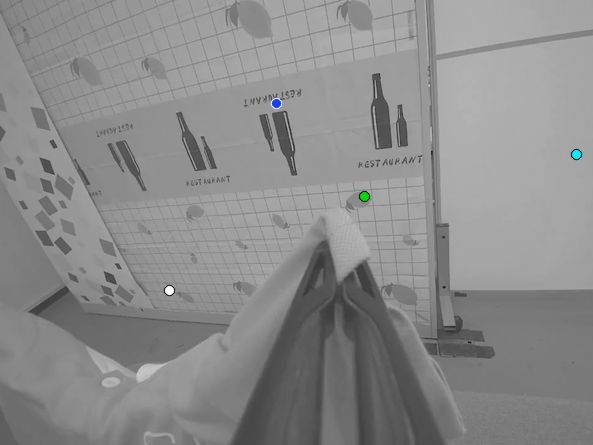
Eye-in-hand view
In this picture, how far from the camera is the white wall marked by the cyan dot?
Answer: 75 cm
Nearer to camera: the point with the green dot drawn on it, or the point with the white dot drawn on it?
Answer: The point with the green dot drawn on it
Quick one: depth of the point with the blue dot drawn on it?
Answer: 84 cm
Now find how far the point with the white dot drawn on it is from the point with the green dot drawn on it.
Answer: 98 cm
